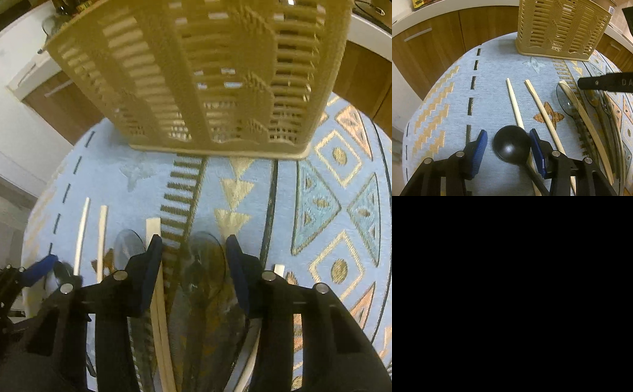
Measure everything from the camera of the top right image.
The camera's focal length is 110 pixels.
- Need to know if point (x=488, y=143) is further from the camera than the tablecloth at pixel (x=490, y=71).
[A] No [B] Yes
- A
- So how far away from us is point (x=543, y=182) in this picture?
[A] 167 mm [B] 96 mm [C] 56 mm [D] 291 mm
- B
- What's the depth to the chopstick at pixel (x=515, y=102)?
[A] 294 mm [B] 145 mm [C] 593 mm [D] 1199 mm
- B
- I'd like to know the distance between the tablecloth at pixel (x=490, y=71) and point (x=574, y=44).
[A] 709 mm [B] 172 mm [C] 349 mm [D] 1440 mm
- B
- Can you tell how far point (x=538, y=178) is from the camera?
[A] 98 mm [B] 138 mm
- A
- Need depth of point (x=511, y=28) from the camera.
[A] 340 mm [B] 941 mm [C] 1565 mm [D] 566 mm
- A
- Which of the two, point (x=522, y=82) or point (x=553, y=60), is further from the camera?
[A] point (x=522, y=82) [B] point (x=553, y=60)
- B
